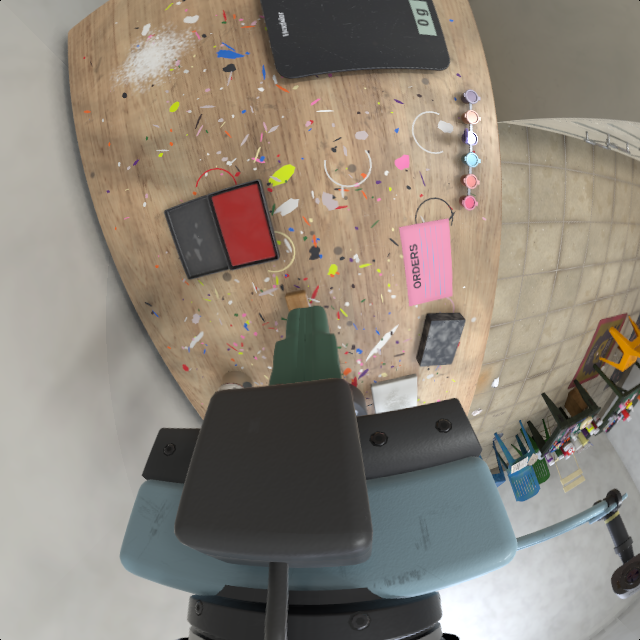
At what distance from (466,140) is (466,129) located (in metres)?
0.01

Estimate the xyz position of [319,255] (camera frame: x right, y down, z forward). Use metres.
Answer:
(-0.001, -0.088, 0.365)

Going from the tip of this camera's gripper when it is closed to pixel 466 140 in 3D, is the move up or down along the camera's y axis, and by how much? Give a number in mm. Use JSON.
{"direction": "up", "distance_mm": 225}

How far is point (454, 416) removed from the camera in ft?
0.21

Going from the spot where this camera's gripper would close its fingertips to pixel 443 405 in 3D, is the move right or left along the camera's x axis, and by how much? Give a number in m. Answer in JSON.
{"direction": "right", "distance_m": 0.041}

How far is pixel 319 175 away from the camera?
308mm

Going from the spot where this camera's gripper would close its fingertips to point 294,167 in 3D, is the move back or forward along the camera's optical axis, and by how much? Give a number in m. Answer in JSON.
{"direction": "forward", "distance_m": 0.144}

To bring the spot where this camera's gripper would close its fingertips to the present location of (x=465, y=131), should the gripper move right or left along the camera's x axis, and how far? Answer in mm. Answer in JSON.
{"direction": "right", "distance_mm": 190}

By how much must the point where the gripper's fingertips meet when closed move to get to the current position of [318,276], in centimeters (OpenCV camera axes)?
(0.4, -6.6, 22.4)

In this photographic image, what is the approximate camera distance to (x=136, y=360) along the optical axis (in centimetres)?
39.8

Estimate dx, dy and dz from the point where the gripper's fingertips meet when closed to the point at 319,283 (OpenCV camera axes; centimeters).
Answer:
(0.5, -5.7, 23.0)

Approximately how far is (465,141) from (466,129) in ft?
0.05

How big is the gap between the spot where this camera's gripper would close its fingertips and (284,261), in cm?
23.1

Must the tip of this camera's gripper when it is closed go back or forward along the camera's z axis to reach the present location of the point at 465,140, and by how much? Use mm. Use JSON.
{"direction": "forward", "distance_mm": 94}

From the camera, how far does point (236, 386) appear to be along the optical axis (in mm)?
437

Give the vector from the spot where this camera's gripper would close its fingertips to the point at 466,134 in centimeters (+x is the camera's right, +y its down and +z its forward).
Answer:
(18.4, -23.0, 8.6)

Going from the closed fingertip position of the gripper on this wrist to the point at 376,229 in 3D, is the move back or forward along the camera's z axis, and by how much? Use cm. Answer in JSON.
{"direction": "forward", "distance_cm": 18.9}

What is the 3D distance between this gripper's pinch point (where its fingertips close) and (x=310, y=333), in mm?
31

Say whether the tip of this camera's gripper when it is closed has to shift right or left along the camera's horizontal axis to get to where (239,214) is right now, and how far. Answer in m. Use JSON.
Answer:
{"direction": "left", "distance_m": 0.096}

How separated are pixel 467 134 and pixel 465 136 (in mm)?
18
